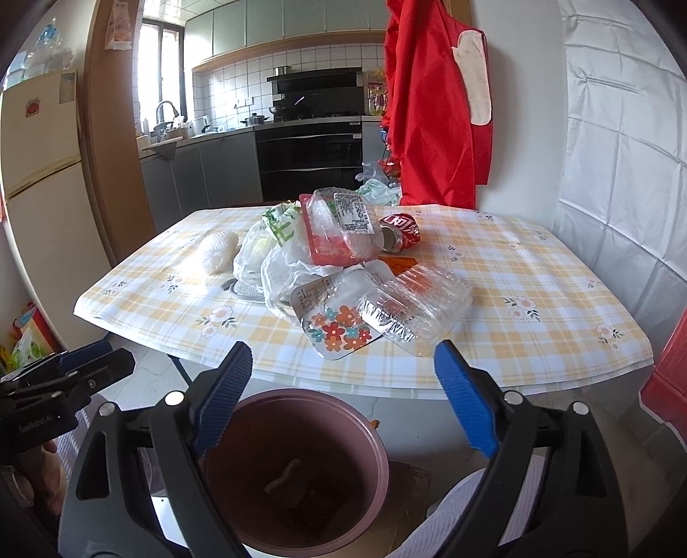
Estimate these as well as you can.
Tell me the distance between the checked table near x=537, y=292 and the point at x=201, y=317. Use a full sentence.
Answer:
A string stretched from the checked table near x=537, y=292 to the point at x=201, y=317 would measure 56.0 cm.
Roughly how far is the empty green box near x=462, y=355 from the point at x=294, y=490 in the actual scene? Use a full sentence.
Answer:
I can't see the empty green box here.
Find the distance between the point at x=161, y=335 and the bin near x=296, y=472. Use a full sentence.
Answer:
A straight line from the point at x=161, y=335 to the bin near x=296, y=472 would be 39.6 cm long.
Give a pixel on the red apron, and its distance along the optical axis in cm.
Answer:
x=434, y=116, 58.1 cm
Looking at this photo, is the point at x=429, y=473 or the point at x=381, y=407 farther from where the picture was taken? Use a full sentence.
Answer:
Between the point at x=381, y=407 and the point at x=429, y=473, the one that lies farther from the camera is the point at x=381, y=407.
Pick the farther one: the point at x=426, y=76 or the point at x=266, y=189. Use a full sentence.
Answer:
Of the pair the point at x=426, y=76 and the point at x=266, y=189, the one farther out is the point at x=266, y=189.
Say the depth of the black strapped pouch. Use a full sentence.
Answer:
I can't see the black strapped pouch here.
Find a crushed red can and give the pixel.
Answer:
x=402, y=232
